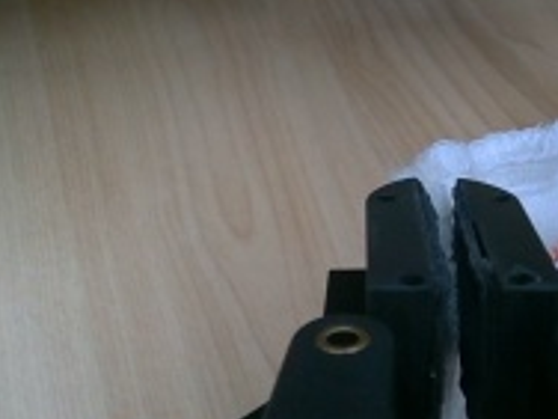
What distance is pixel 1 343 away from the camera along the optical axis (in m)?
0.167

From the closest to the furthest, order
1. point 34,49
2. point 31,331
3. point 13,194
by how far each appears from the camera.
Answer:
point 31,331, point 13,194, point 34,49

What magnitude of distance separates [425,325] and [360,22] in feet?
0.599

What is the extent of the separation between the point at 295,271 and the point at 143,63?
0.089m

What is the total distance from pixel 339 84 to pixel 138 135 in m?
0.068

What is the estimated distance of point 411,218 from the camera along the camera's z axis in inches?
3.61

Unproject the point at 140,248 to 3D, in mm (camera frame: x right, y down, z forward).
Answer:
(-36, 10, 182)

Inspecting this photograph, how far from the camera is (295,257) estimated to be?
0.183m

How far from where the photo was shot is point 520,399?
0.241ft

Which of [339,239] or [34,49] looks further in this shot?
[34,49]

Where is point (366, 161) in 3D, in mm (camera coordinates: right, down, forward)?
(28, -15, 202)

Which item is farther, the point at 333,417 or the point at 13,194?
the point at 13,194

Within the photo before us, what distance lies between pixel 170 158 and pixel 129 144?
0.013 meters

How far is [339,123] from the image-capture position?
0.210m

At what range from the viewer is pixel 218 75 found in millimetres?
218

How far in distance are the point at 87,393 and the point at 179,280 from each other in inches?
1.36

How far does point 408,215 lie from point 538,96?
15.6 cm

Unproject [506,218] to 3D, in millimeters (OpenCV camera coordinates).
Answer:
(32, 1, 88)

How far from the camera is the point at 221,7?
23.7 cm

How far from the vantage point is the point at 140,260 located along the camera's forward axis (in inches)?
7.10

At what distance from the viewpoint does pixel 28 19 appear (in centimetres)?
22.6

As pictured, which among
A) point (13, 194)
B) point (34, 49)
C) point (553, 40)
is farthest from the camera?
point (553, 40)

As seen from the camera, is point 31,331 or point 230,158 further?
point 230,158
